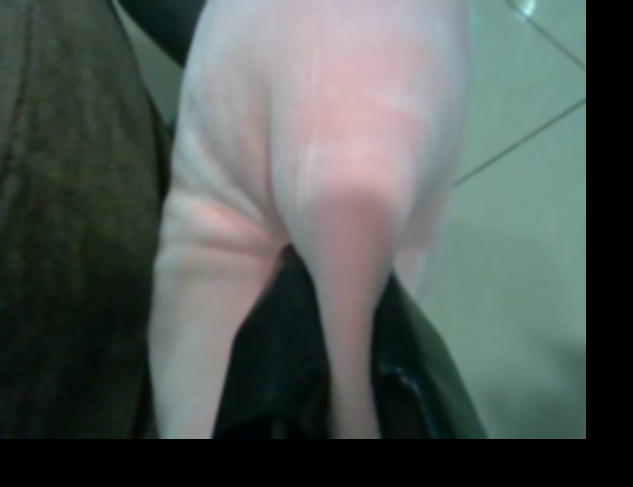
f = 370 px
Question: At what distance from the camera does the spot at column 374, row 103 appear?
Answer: 8.3 centimeters

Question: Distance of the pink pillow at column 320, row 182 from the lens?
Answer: 7.1 centimeters

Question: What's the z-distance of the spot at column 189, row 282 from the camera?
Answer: 12.0 centimeters

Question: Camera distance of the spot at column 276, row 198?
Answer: 8.2 centimeters

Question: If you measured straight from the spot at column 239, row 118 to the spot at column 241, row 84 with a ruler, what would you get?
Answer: 0.9 centimeters

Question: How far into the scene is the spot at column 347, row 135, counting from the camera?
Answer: 7.8 centimeters

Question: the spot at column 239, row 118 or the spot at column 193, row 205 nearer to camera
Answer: The spot at column 239, row 118

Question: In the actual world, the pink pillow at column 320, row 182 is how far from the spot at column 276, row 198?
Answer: 1.4 centimeters

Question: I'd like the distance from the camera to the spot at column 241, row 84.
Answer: 9.8 centimeters

